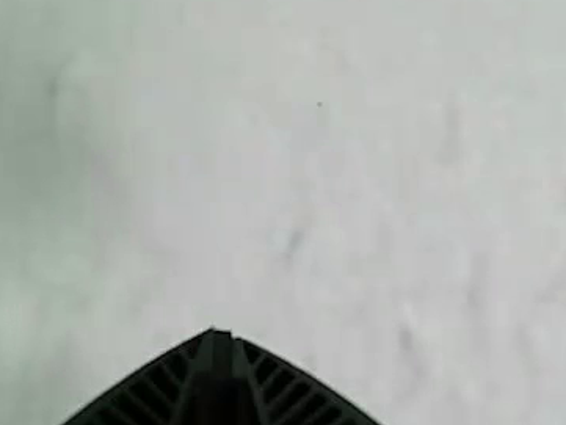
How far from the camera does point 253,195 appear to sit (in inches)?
6.78

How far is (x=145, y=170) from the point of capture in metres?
0.171

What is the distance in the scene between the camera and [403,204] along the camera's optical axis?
0.174 meters

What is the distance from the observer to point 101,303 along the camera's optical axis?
0.567 ft

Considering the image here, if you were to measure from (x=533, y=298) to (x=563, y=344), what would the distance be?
14mm

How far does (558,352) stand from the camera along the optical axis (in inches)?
7.04

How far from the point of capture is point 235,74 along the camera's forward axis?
170 mm

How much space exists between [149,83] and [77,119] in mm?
19

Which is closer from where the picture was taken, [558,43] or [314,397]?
[314,397]

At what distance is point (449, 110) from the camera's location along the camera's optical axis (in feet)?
0.566

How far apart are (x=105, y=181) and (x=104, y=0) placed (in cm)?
4.2

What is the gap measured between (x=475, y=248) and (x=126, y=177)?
8.7cm

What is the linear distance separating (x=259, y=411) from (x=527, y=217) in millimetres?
98

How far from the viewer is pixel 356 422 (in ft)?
0.338

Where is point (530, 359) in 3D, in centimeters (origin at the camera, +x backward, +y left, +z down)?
(-17.9, -6.2, 3.7)

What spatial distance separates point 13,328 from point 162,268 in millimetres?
40

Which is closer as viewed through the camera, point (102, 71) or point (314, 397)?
point (314, 397)

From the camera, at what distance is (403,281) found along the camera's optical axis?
175mm

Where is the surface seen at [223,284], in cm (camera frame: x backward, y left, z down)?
(-17.4, 1.5, 1.8)

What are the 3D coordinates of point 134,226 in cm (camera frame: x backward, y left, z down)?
(-17.2, 3.6, 0.3)
